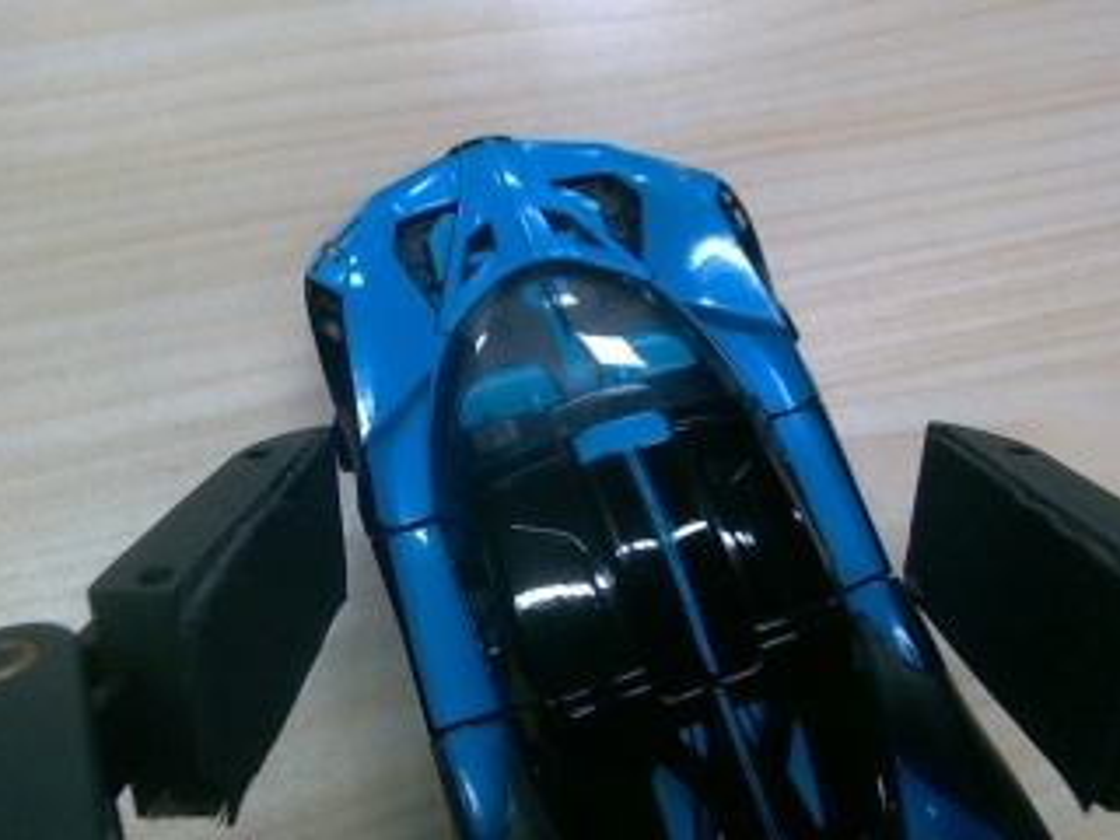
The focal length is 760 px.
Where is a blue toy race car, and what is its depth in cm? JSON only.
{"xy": [684, 684], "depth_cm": 7.3}
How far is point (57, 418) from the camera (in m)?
0.123
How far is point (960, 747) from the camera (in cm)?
7.5
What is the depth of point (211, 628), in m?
0.063
